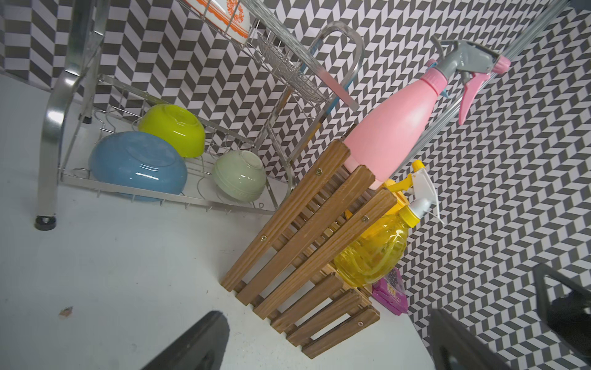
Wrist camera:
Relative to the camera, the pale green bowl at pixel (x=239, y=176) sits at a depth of 41.4 centimeters.
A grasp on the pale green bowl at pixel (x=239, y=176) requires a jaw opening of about 10.9 centimeters.
